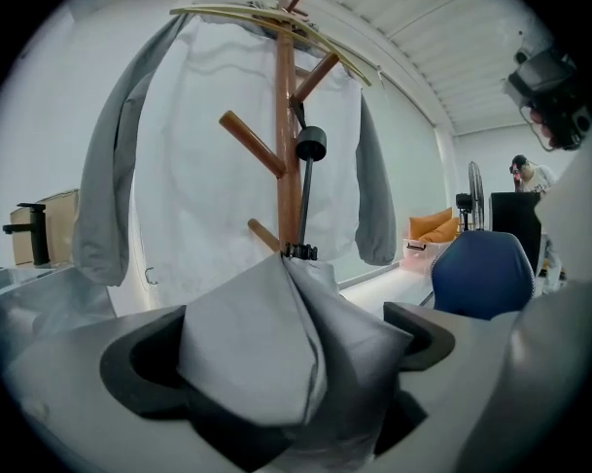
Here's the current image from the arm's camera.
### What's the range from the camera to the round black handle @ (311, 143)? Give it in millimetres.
153

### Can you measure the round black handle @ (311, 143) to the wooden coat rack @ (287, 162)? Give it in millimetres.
38

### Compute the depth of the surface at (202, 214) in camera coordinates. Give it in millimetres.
170

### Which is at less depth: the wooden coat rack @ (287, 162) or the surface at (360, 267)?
wooden coat rack @ (287, 162)

